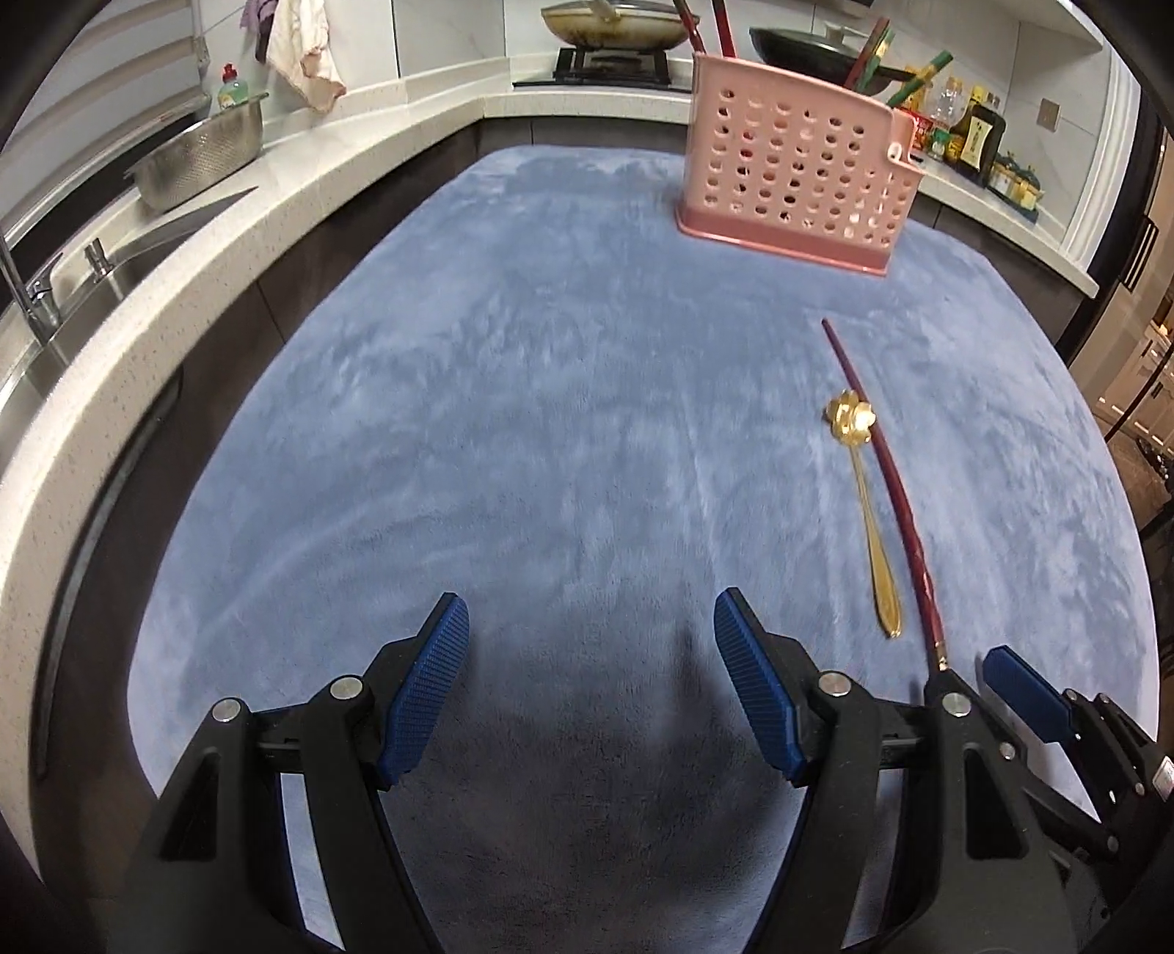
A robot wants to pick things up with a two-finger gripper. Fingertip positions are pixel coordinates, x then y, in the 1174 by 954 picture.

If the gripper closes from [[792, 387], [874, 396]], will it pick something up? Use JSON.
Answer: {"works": false, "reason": "slips"}

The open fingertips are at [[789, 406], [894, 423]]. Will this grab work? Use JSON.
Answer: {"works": true}

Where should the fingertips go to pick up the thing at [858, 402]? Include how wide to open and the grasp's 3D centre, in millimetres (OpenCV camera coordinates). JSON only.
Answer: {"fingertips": [[802, 418], [887, 426]], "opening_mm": 53, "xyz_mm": [128, -27, 197]}

